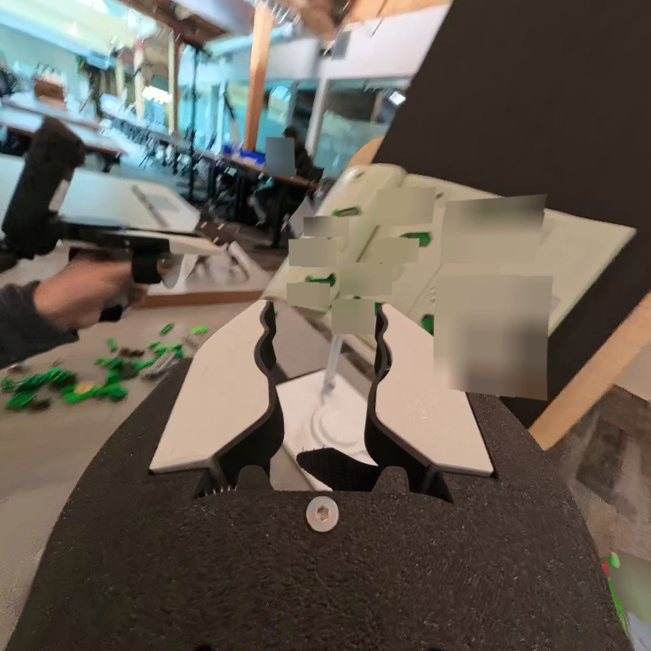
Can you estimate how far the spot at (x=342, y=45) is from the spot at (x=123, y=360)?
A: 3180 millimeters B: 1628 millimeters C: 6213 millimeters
C
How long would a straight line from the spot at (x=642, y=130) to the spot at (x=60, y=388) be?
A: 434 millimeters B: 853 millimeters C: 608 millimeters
C
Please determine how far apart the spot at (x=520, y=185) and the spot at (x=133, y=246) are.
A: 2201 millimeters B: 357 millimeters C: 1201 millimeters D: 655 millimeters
B
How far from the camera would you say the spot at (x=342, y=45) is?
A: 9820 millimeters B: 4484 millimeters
B
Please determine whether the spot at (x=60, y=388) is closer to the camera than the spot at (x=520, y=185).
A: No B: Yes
A
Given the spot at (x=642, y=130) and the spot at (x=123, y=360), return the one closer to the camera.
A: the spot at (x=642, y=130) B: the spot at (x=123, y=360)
A
